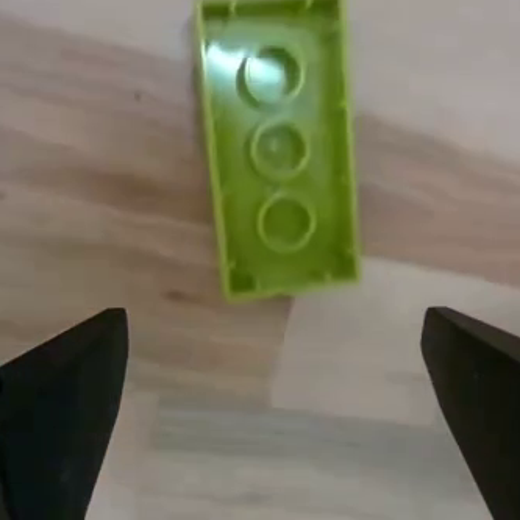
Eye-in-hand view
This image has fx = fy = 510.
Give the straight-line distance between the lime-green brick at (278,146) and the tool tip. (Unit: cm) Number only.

4.1

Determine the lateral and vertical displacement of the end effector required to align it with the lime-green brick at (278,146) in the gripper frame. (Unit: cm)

0.1 left and 3.7 up

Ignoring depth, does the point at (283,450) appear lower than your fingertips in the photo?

yes

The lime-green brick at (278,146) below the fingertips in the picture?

no

